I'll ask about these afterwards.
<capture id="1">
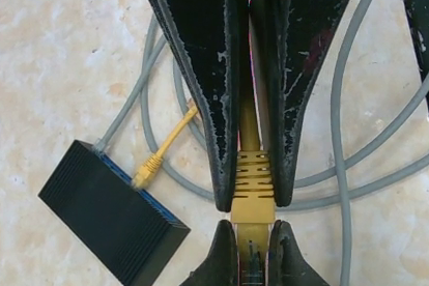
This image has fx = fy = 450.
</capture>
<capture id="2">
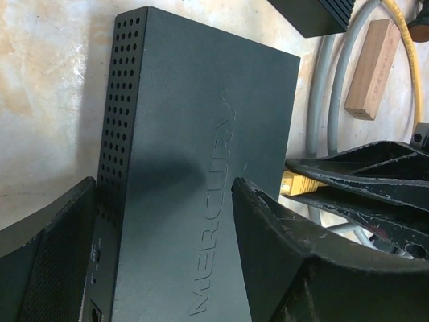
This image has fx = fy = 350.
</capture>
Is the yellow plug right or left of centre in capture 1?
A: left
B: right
A
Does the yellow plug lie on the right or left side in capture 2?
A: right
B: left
A
